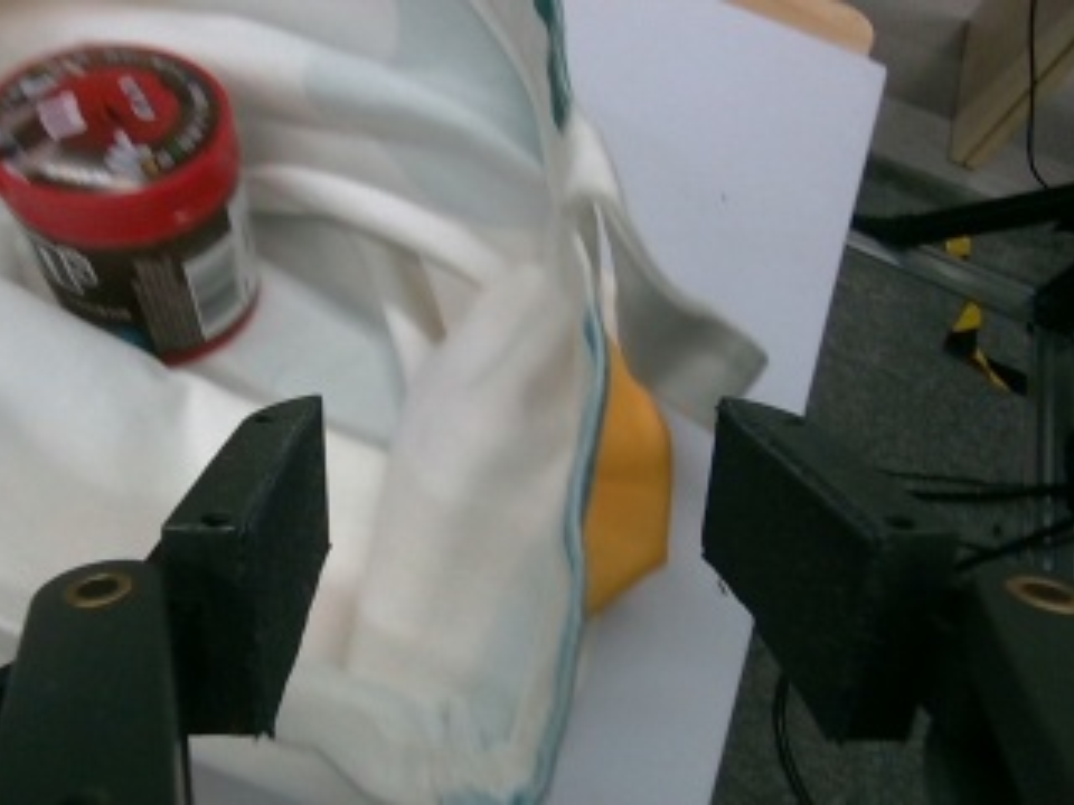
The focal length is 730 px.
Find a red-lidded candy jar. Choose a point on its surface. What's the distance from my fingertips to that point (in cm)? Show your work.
Where the fingertips would meet: at (512, 444), depth: about 11.2 cm
Red-lidded candy jar: at (122, 192), depth: about 17.8 cm
Forward = object depth - fingertip depth = 17.8 - 11.2 = 6.6 cm
Right of the fingertips: about -9.0 cm
Down from the fingertips: about -5.8 cm
Total distance = sqrt(forward^2 + right^2 + down^2) = sqrt(6.6^2 + (-9.0)^2 + (-5.8)^2) = 12.6 cm
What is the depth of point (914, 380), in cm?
109.7
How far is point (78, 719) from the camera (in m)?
0.05
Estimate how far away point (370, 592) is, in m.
0.17
